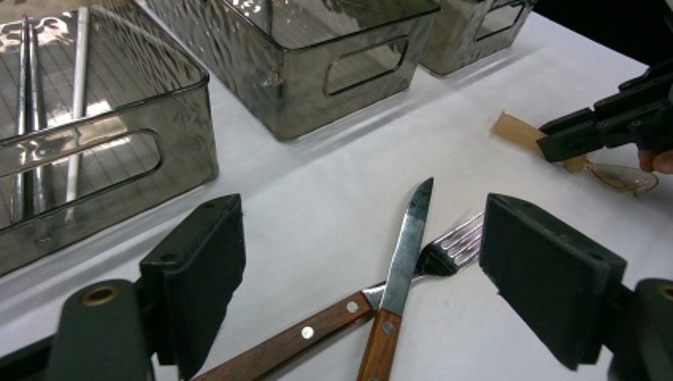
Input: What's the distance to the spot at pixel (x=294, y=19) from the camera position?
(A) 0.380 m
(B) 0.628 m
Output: (A) 0.380 m
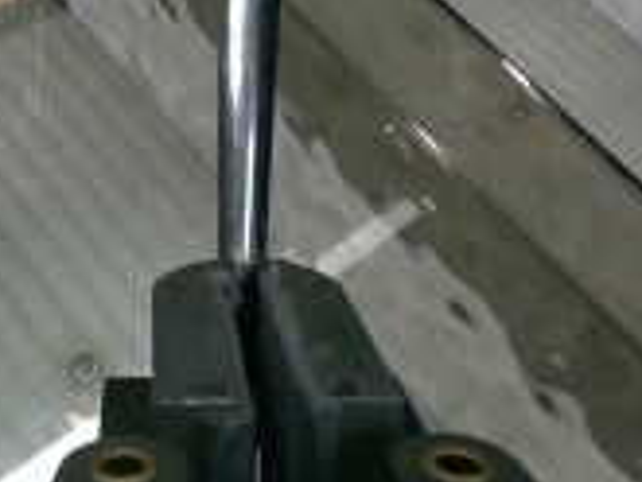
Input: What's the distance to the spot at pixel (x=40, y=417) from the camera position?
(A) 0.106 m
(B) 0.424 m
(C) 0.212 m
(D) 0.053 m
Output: (C) 0.212 m
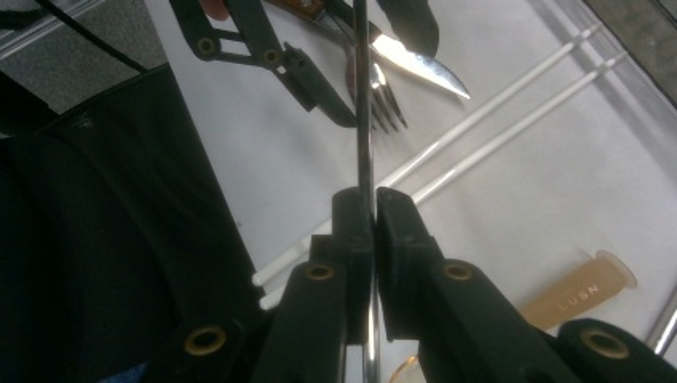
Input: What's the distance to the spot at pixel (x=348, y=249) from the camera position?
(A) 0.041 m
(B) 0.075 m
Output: (B) 0.075 m
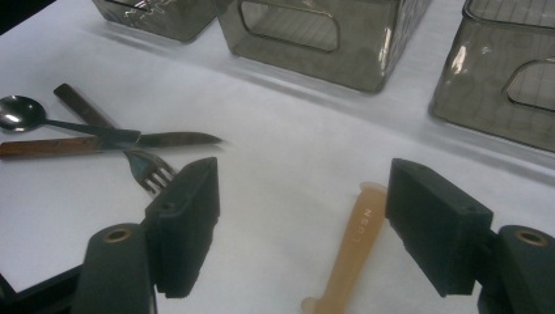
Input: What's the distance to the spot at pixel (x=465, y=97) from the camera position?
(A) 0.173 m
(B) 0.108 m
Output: (A) 0.173 m
